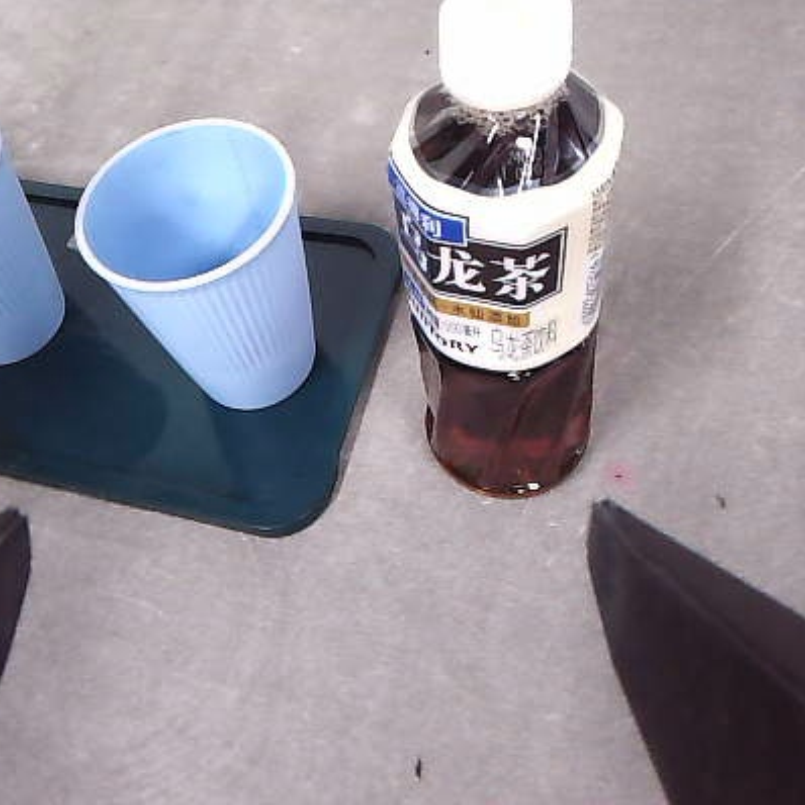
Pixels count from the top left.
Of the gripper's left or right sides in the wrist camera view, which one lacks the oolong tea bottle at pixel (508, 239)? Left.
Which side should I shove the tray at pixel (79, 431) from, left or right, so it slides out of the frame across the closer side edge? Right.
